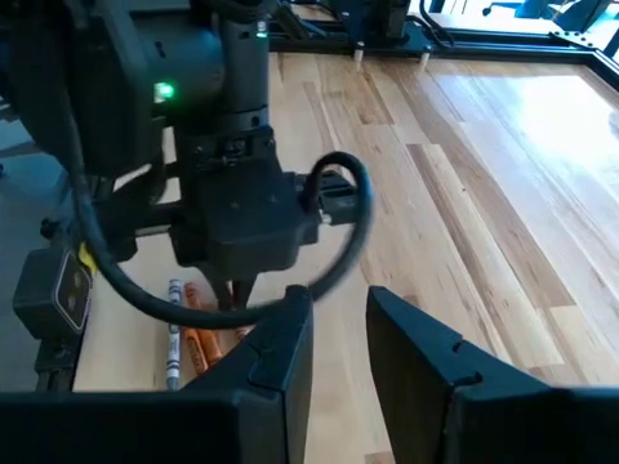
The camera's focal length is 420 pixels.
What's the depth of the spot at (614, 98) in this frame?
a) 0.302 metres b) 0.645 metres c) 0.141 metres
b)
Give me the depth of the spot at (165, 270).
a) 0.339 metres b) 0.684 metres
a)
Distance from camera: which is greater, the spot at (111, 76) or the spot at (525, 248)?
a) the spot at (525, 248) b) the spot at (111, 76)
a)
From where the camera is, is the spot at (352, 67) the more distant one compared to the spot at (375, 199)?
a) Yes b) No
a)
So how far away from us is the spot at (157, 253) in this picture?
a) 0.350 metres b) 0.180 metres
a)
